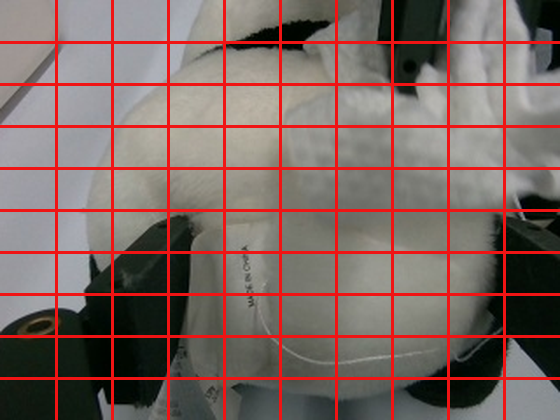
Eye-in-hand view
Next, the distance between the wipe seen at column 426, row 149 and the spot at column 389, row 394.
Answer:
13.6 cm
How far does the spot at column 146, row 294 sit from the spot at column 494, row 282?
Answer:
7.4 cm
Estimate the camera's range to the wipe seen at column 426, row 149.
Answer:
8.5 cm
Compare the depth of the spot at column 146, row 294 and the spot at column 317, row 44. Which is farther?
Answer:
The spot at column 317, row 44
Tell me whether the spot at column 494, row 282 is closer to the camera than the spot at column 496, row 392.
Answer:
Yep
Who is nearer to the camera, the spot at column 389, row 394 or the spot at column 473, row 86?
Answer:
The spot at column 473, row 86
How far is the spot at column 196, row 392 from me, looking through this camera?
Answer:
9.2 cm
